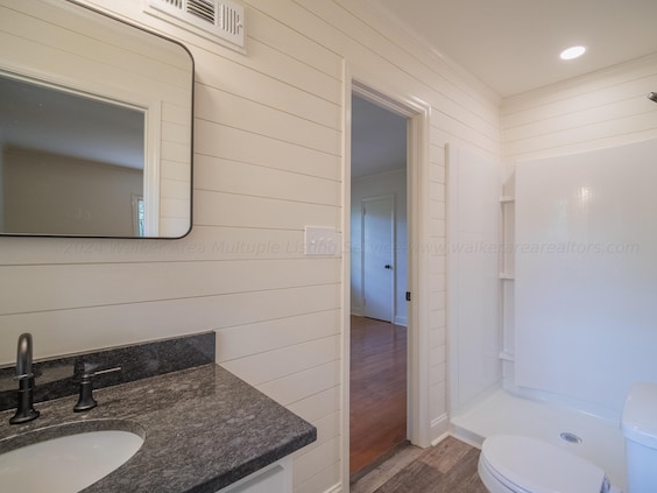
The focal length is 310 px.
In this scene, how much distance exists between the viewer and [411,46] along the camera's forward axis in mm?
1911

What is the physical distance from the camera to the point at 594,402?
6.95 ft

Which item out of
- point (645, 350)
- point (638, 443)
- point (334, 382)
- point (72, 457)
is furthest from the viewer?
point (645, 350)

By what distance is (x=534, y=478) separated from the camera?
3.61ft

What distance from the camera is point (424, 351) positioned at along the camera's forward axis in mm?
1943

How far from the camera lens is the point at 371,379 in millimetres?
3033

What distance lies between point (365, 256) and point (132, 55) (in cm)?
490

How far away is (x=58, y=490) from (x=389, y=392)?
2501mm

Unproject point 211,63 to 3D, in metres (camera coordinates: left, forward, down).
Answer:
(0.42, 1.15, -0.66)

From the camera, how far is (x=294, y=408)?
1363 mm

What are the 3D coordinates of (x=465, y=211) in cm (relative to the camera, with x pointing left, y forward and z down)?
(-102, 224, -26)

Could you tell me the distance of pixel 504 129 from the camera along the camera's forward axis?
2709 millimetres

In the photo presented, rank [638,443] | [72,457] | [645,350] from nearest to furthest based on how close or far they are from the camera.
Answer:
[72,457]
[638,443]
[645,350]

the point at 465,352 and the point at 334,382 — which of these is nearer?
the point at 334,382

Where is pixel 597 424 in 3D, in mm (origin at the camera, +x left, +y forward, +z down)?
(-1856, 2039, 1230)

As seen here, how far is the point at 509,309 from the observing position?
101 inches

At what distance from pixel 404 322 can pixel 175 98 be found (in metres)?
4.70

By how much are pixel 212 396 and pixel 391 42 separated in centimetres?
198

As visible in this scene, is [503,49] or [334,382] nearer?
[334,382]

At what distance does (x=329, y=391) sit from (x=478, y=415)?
1.41 m

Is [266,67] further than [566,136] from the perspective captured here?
No

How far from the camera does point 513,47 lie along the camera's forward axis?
198 cm

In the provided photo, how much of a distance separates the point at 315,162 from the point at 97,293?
955 millimetres
